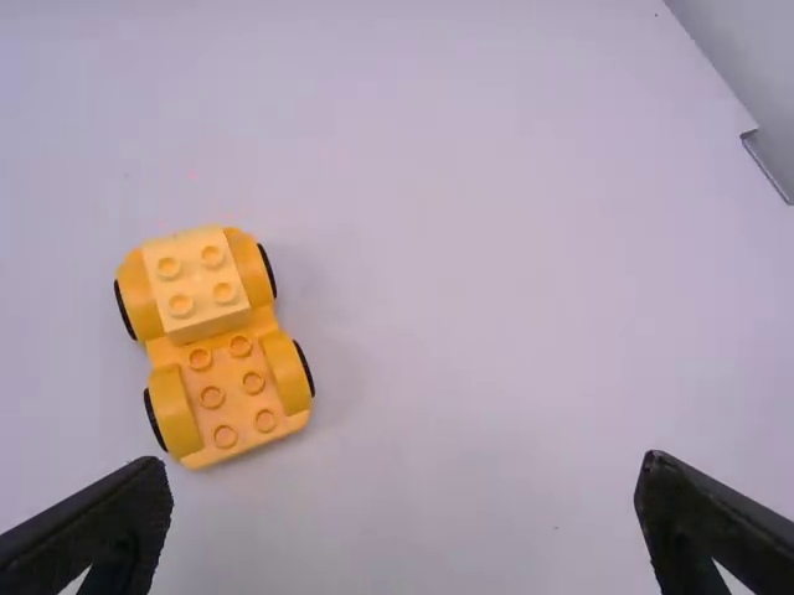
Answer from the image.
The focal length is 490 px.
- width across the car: 51 mm
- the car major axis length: 88 mm
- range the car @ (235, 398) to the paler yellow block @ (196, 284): 46 mm
